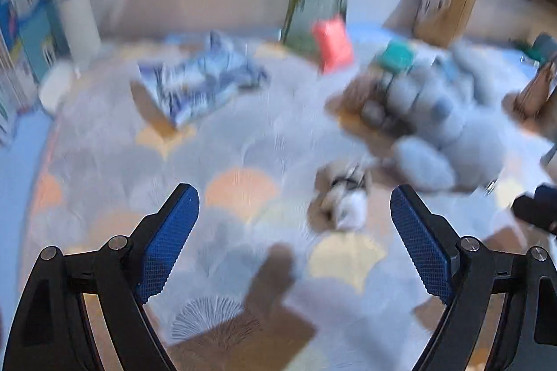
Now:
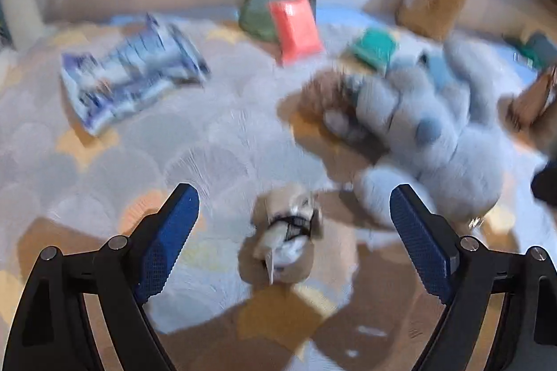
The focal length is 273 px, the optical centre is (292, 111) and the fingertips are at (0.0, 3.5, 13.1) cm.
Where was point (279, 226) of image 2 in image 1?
[339, 185]
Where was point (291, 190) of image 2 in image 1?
[345, 160]
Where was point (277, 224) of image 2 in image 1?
[337, 184]
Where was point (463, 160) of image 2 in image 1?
[471, 134]
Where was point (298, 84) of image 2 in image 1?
[340, 86]
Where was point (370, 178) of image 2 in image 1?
[404, 149]
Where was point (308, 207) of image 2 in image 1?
[360, 169]
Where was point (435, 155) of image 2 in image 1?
[448, 130]
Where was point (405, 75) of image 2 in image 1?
[421, 72]
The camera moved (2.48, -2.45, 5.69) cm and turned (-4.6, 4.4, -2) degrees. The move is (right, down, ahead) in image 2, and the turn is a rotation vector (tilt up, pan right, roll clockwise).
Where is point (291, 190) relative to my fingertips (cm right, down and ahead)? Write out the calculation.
In image 1: (345, 160)
Lens distortion: small
Without the rotation = (345, 160) rotated by (4.6, -4.4, 2) degrees = (322, 139)
Parallax in y = 139 − 190 = -51 px
Pixels from centre = 139 − 111 = 28 px
Depth = (focal length × move down − pixels from centre × move ahead) / parallax = (273 × (-2.45) − 28 × 5.69) / (-51) = (-668.85 − 159.32) / (-51) = -828.17 / (-51) = 16.2 cm
Right of the camera = (x − centre x) × depth / focal length = (291 − 292) × 16.2 / 273 = -0.1 cm
Down from the camera = (y − centre y) × depth / focal length = (190 − 111) × 16.2 / 273 = 4.7 cm
Offset = (right, down, depth) − fingertips = (-0.1, 4.7, 16.2) − (0.0, 3.5, 13.1) = (-0.1, 1.2, 3.1) cm
Would closing now pinch that exact spot? no
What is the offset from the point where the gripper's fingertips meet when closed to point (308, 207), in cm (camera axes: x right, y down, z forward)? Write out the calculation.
In image 1: (360, 169)
Lens distortion: small
Without the rotation = (360, 169) rotated by (4.6, -4.4, 2) degrees = (336, 148)
Parallax in y = 148 − 207 = -59 px
Pixels from centre = 148 − 111 = 37 px
Depth = (focal length × move down − pixels from centre × move ahead) / parallax = (273 × (-2.45) − 37 × 5.69) / (-59) = (-668.85 − 210.53) / (-59) = -879.38 / (-59) = 14.9 cm
Right of the camera ≈ 0.9 cm
Down from the camera ≈ 5.5 cm
Offset = (right, down, depth) − fingertips = (0.9, 5.5, 14.9) − (0.0, 3.5, 13.1) = (0.9, 2.0, 1.8) cm
Would closing now pinch that exact spot? no
